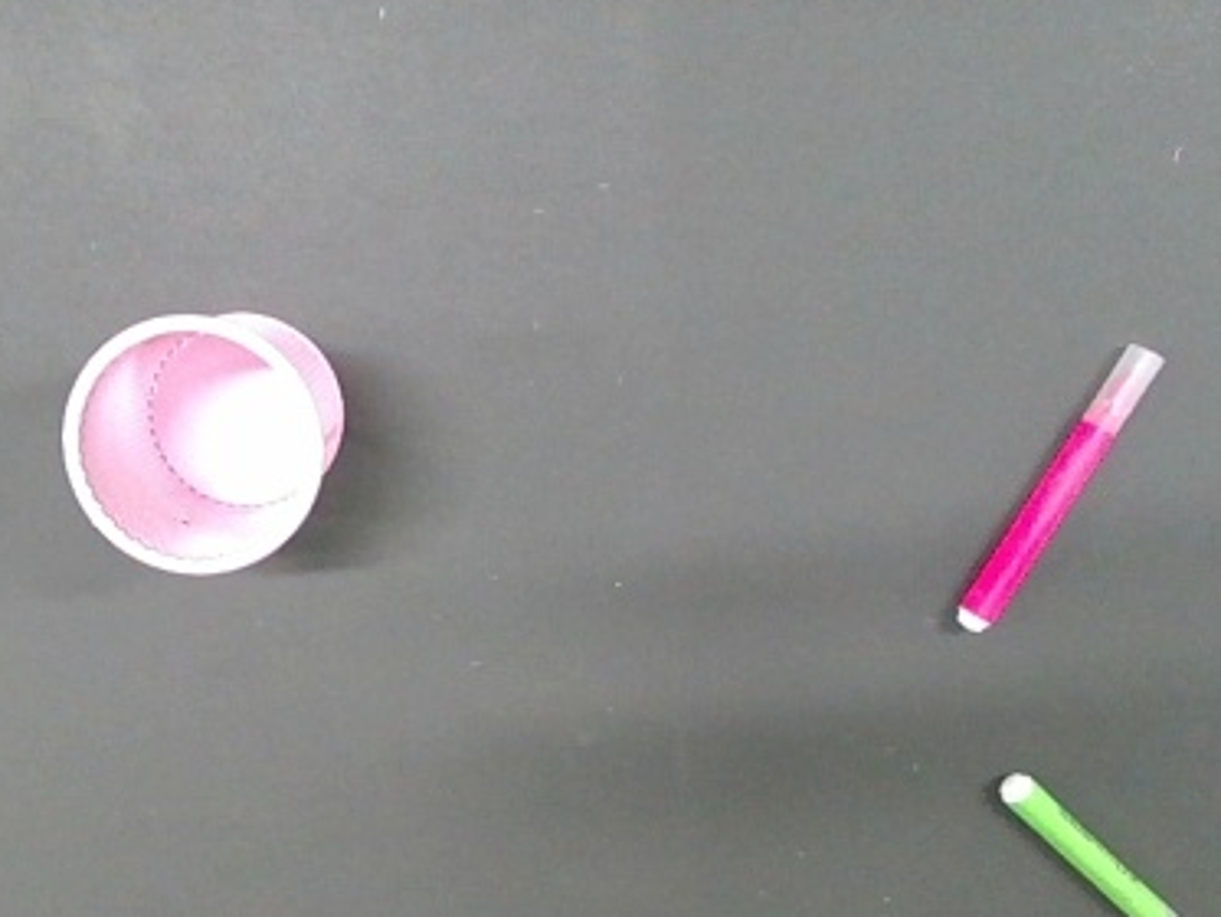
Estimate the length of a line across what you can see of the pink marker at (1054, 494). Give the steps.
Actual span ≈ 13.3 cm
Edge pixels: (967, 630), (1147, 353)
Apparent span = √((1147 - 967)² + (630 - 353)²) = 330 px
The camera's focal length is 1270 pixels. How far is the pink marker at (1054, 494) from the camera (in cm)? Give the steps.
Distance from the camera = focal length × actual span / apparent span = 1270 × 13.3 / 330 = 51.2 cm
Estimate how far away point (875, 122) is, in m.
0.497
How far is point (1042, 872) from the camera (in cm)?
57.9
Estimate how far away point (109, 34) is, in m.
0.494
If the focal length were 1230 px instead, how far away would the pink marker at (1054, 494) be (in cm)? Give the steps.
Distance from the camera = focal length × actual span / apparent span = 1230 × 13.3 / 330 = 49.6 cm
